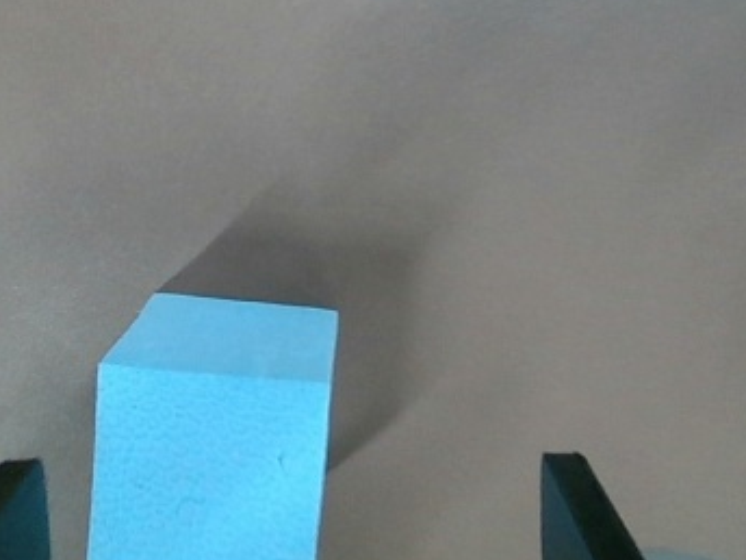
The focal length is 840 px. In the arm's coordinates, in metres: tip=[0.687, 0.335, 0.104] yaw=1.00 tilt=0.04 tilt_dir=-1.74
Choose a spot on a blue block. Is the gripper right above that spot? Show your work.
Blue block: pixel (211, 413)
Where the gripper would land: (315, 365)
Offset right in the picture: about -0.027 m
Offset up in the picture: about -0.009 m
Picture right, in the arm's axes = (cos(yaw), sin(yaw)) = (cos(1.00), sin(1.00)) = (0.540, 0.841)
Picture up, in the arm's axes = (-sin(yaw), cos(yaw)) = (-0.841, 0.540)
Move = offset right * picture right + offset up * picture up = -0.027 * (0.540, 0.841) + (-0.009) * (-0.841, 0.540) = (-0.007, -0.028) m
New position = tip + move = (0.687, 0.335) + (-0.007, -0.028) = (0.680, 0.307) m
Distance to move = sqrt((-0.007)^2 + (-0.028)^2) = 0.029 m
Lined up (within 0.02 m)? 0.029 >= 0.02, so no
